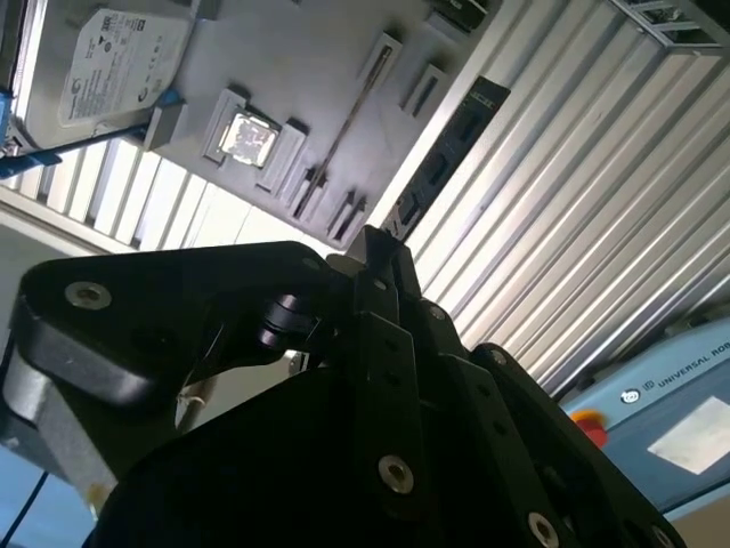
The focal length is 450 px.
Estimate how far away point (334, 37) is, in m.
0.303
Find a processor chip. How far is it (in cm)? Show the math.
Position in the image: (249, 137)
Edge pixels: (226, 128), (270, 150)
Apparent span = √((270 - 226)² + (150 - 128)²) = 49 px
Physical span ≈ 3.4 cm
Depth = focal length · physical span / apparent span = 450 · 3.4 / 49 = 31.2 cm
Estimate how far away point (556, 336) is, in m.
0.418
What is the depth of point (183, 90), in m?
0.320
